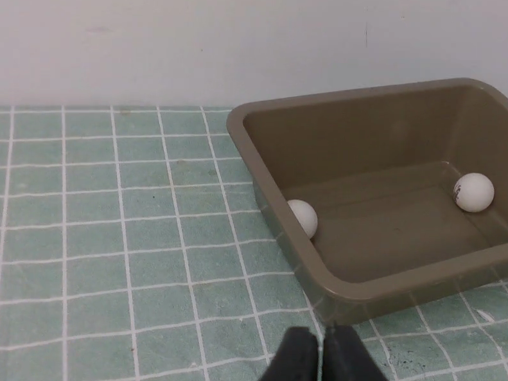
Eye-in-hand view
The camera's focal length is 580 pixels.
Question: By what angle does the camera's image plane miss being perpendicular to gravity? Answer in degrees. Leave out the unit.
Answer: 49

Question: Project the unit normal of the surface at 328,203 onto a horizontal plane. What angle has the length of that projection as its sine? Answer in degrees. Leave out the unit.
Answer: 1

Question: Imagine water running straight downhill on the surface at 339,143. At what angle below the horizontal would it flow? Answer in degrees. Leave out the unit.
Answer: 86

